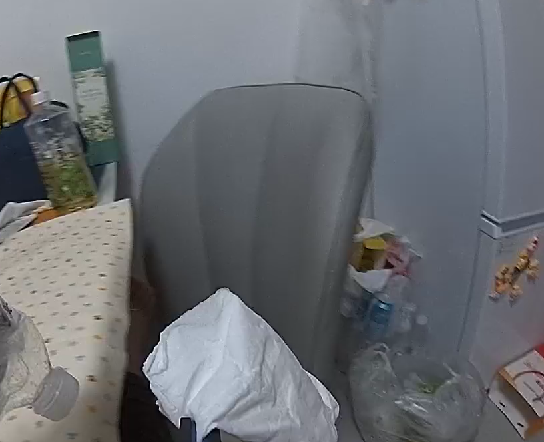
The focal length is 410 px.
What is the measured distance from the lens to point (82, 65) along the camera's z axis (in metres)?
0.892

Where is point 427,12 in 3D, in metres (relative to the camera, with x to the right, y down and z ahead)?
(0.367, -0.491, 0.802)

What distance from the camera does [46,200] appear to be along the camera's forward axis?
71.3 cm

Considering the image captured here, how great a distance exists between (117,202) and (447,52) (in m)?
0.752

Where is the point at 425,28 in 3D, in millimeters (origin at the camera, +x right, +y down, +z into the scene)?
(367, -460, 829)

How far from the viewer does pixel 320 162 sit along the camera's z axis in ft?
1.532

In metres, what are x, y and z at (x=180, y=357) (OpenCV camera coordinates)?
(-0.029, 0.043, 0.122)

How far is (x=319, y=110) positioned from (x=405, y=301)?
762 mm

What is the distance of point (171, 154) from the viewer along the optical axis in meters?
0.712

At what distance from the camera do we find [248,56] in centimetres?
107.8

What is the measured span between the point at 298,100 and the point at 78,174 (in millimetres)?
389

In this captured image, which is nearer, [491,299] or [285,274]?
[285,274]

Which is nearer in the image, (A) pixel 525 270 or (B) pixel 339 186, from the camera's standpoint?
(B) pixel 339 186

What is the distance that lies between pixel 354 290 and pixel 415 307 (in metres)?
0.218

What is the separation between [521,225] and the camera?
0.829 meters

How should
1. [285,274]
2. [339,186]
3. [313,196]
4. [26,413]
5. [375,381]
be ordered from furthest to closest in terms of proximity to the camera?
[375,381] → [285,274] → [313,196] → [339,186] → [26,413]

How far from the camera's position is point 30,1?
0.838 meters

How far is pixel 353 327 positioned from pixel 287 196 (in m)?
0.661

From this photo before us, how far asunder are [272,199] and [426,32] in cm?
60.6

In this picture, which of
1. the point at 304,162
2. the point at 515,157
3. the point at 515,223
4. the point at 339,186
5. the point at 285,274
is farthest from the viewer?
the point at 515,223

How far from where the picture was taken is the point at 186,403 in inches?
4.39

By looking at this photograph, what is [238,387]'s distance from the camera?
0.369 ft

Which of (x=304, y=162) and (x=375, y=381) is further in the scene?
(x=375, y=381)
